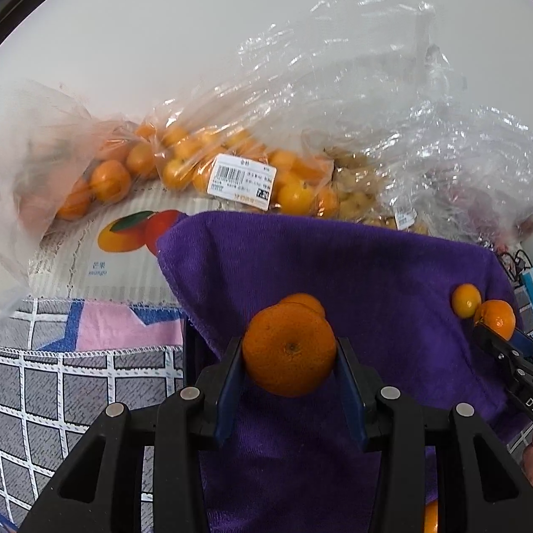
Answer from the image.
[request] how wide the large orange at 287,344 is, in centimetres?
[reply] 4.0 centimetres
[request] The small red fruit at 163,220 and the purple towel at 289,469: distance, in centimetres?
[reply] 20.2 centimetres
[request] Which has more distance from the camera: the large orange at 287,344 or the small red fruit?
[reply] the small red fruit
